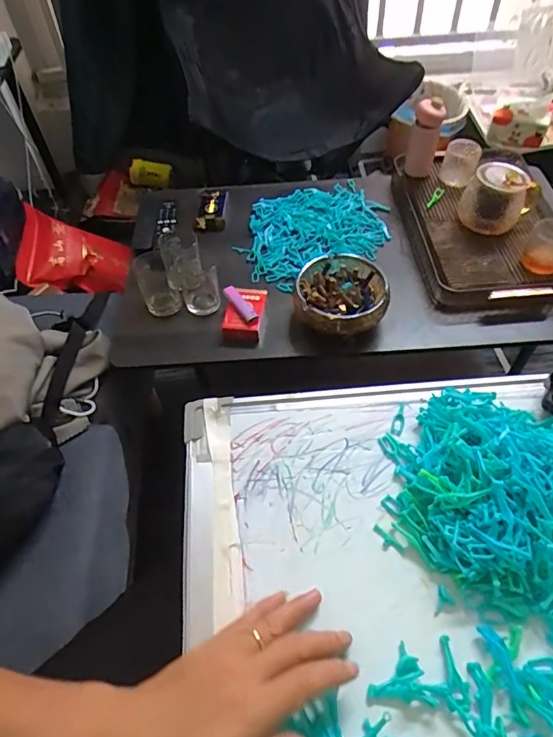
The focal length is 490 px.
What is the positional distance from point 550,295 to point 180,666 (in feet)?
2.315

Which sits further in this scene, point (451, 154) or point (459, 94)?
point (459, 94)

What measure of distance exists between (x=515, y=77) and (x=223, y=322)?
1385mm

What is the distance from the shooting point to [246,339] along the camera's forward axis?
0.743 meters

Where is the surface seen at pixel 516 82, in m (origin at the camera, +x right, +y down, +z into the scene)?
(0.739, -0.882, 1.514)

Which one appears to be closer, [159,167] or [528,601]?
[528,601]

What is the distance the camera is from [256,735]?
30.8 centimetres

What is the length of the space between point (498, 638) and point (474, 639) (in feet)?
0.062

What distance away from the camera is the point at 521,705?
364 mm

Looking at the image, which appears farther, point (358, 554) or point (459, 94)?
point (459, 94)

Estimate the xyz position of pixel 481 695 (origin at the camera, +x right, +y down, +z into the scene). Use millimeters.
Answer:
(153, 245, 367)

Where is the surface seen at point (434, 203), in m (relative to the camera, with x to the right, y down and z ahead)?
(0.283, -0.296, 0.881)

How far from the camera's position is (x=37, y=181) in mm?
1590

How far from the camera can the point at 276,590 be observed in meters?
0.414

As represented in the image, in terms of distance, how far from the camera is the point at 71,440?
2.391 feet

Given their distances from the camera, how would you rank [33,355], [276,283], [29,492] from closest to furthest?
[29,492]
[33,355]
[276,283]

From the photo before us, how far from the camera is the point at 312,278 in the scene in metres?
0.757

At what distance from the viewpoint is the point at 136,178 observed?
166.5 centimetres

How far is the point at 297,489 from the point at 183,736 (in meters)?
0.219

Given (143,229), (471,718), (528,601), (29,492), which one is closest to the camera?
(471,718)

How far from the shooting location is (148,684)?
33.8 cm

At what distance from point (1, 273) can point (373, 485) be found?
118.5cm

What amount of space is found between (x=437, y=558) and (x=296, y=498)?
13.4 cm
